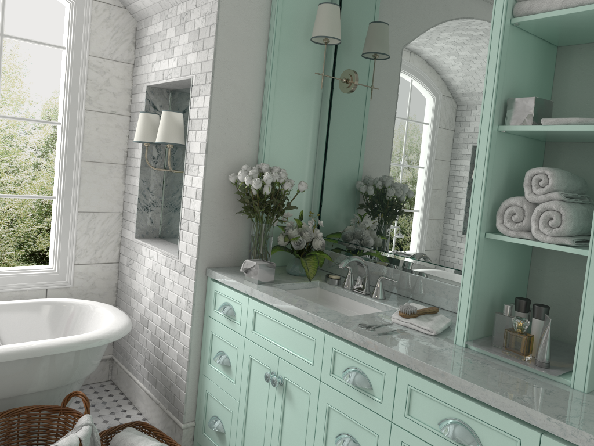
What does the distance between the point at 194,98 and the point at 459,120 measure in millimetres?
1520

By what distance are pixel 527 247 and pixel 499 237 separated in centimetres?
36

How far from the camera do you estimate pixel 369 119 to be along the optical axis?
303 centimetres

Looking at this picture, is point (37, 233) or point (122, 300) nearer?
point (122, 300)

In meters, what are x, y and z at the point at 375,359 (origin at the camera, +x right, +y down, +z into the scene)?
(0.30, 0.61, 1.98)

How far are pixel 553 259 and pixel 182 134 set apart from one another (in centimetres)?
217

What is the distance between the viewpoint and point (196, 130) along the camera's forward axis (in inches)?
119

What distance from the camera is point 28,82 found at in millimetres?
7944

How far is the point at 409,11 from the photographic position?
283cm

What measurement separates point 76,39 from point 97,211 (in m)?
1.22

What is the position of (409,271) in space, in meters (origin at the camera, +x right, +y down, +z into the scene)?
(0.60, 0.37, 2.75)

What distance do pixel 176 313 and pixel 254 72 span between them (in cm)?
154

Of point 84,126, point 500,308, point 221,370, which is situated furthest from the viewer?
point 84,126

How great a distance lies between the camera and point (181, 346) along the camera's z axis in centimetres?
308

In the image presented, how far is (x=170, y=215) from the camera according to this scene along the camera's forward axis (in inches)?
145

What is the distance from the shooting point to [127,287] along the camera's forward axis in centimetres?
378

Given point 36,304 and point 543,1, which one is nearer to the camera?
point 543,1

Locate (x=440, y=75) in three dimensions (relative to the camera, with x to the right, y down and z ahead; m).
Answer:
(0.74, -0.65, 2.66)

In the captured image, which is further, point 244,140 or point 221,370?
point 244,140

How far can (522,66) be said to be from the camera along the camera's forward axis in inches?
80.3

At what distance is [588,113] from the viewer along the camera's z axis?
6.87 ft

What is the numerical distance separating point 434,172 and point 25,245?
295 inches

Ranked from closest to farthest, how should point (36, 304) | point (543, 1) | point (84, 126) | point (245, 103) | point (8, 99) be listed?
point (543, 1)
point (245, 103)
point (36, 304)
point (84, 126)
point (8, 99)
